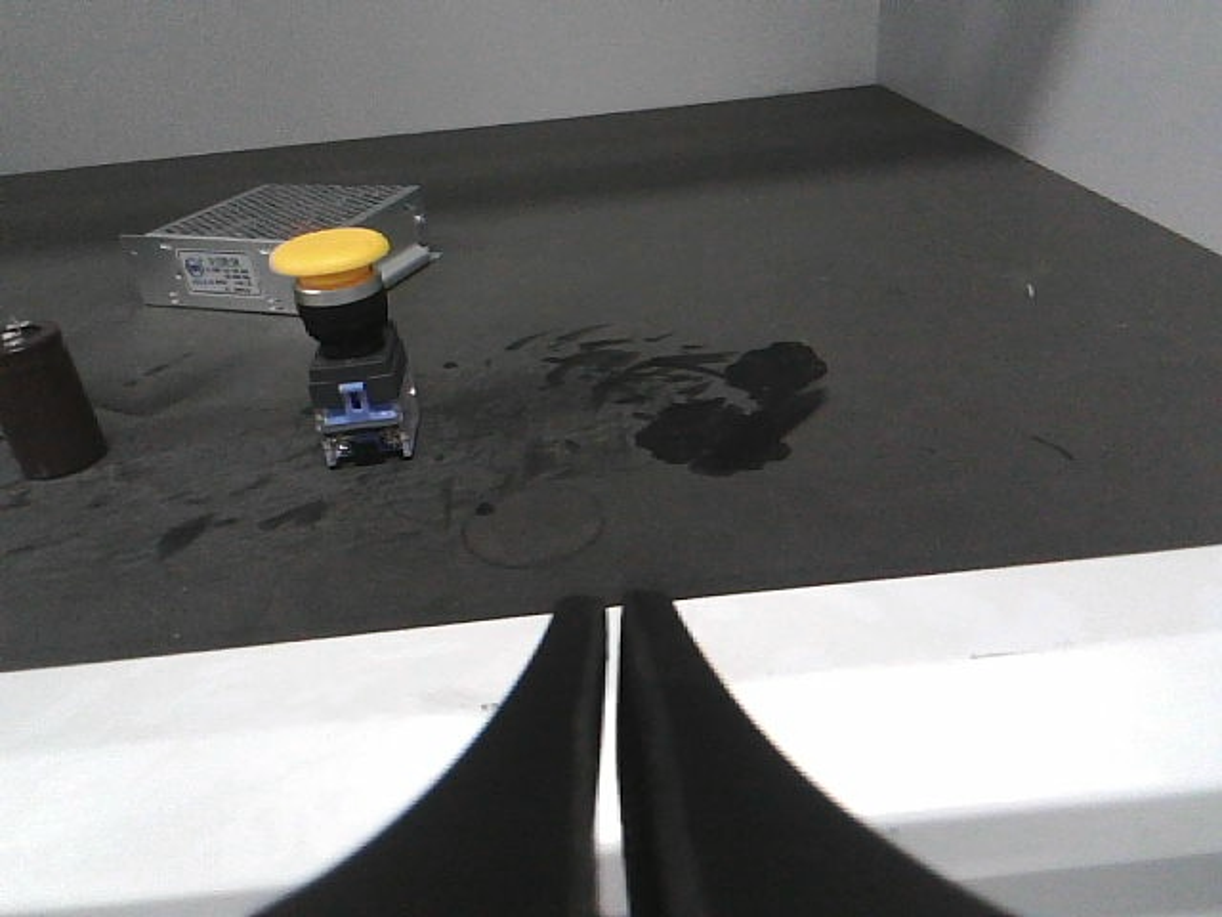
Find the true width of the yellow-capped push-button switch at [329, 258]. 3 centimeters
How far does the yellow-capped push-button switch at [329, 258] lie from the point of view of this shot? 30 centimeters
